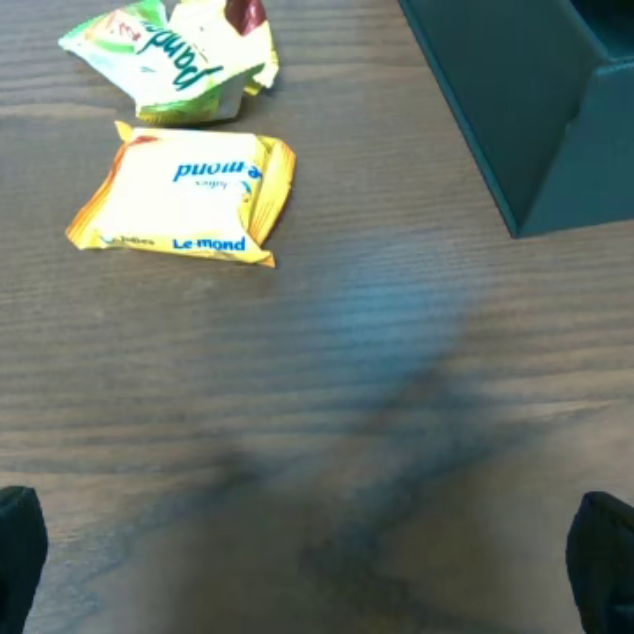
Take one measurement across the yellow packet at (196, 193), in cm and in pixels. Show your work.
Physical span ≈ 7.0 cm
Edge pixels: (103, 185), (282, 202)
Span in the image = √((282 - 103)² + (202 - 185)²) = 180 px
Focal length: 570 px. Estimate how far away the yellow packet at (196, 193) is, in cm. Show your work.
Depth = focal length · physical span / span in the image = 570 · 7.0 / 180 = 22.2 cm
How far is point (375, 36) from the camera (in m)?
0.30
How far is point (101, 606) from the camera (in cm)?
16.8
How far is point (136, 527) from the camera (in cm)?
17.9
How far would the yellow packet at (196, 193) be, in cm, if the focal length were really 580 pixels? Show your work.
Depth = focal length · physical span / span in the image = 580 · 7.0 / 180 = 22.6 cm
